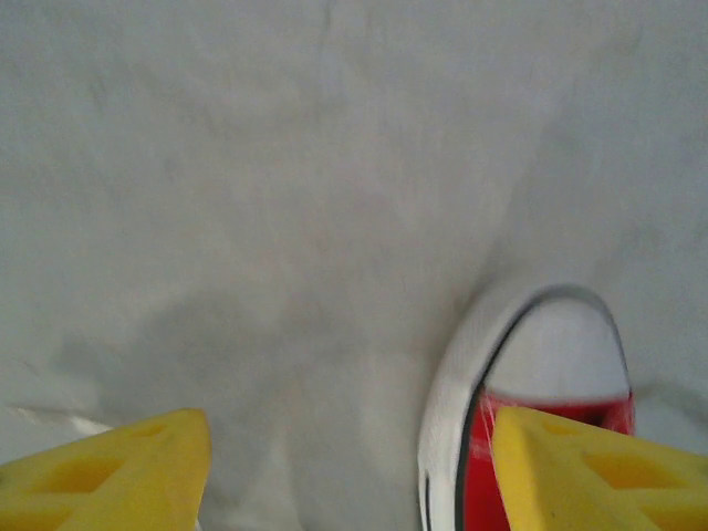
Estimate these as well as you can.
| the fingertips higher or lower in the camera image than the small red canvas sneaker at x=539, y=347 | lower |
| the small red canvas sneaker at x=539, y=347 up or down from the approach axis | down |
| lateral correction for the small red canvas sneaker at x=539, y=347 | right |
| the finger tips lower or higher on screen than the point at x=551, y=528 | higher |
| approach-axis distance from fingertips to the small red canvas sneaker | 3 inches |
